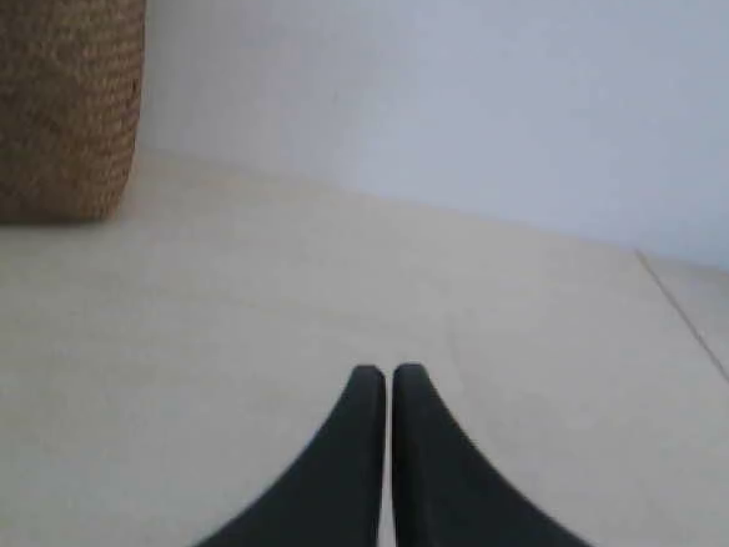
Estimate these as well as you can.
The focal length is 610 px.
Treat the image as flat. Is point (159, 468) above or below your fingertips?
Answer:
Below.
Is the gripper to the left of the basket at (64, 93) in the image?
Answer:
No.
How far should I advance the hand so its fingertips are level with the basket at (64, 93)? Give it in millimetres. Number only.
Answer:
360
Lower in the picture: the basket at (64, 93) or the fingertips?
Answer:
The fingertips.
